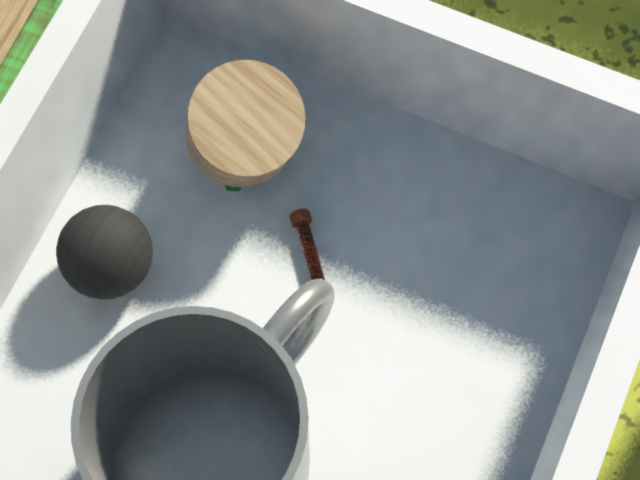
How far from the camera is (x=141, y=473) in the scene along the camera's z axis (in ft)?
1.565

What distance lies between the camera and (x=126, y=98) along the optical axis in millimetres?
542

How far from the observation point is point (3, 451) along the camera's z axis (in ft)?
1.589

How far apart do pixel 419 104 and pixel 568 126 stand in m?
0.071

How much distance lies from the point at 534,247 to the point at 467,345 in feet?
0.178

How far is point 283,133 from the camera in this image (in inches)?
19.07

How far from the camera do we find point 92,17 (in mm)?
476

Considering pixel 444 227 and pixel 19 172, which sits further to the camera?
pixel 444 227

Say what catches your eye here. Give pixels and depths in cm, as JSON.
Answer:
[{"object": "mug", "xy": [201, 395], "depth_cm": 48.9}, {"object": "bolt", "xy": [307, 241], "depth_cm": 51.0}]

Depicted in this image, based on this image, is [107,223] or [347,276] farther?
[347,276]

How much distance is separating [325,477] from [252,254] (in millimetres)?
102

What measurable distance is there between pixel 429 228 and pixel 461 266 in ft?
0.073

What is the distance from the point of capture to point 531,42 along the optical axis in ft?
1.544

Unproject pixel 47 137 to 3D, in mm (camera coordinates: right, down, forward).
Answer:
(-111, -42, 481)

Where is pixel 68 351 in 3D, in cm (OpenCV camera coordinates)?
(-10.6, 4.7, 49.9)

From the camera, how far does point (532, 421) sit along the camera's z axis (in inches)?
19.26

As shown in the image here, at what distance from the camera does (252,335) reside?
42.5 centimetres

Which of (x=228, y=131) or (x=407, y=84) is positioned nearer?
(x=228, y=131)
